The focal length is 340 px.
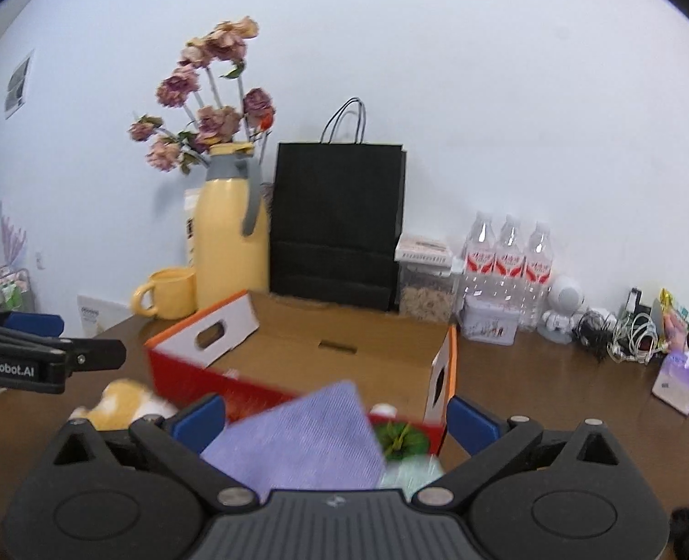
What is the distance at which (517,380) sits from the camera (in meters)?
0.451

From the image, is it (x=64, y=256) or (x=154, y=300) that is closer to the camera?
(x=154, y=300)

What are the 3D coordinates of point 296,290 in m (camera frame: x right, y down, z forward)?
(-0.097, 0.021, 0.685)

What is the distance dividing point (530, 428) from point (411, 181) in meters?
0.662

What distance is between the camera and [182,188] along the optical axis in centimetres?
83.6

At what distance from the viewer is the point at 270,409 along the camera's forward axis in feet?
0.960

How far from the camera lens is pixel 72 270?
1069 mm

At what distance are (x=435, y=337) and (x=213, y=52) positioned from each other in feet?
1.833

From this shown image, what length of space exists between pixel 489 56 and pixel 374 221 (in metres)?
0.459

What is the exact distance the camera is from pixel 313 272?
0.669 m

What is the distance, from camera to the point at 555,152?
1.899ft

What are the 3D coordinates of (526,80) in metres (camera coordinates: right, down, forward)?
(0.381, -0.433, 0.555)

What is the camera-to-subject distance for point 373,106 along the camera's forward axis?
664 mm

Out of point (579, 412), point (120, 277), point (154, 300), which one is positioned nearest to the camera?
point (579, 412)

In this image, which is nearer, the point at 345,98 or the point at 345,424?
the point at 345,424

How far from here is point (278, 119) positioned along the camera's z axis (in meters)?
0.722

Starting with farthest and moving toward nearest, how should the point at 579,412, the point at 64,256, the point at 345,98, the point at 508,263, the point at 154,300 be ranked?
the point at 64,256 → the point at 345,98 → the point at 508,263 → the point at 154,300 → the point at 579,412

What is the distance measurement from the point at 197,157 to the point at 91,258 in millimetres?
747

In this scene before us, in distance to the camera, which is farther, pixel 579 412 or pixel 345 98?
pixel 345 98

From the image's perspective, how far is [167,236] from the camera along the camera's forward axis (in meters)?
0.886

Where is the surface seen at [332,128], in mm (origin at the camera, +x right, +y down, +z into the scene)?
(-24, -333, 696)

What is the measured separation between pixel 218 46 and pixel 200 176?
0.458m
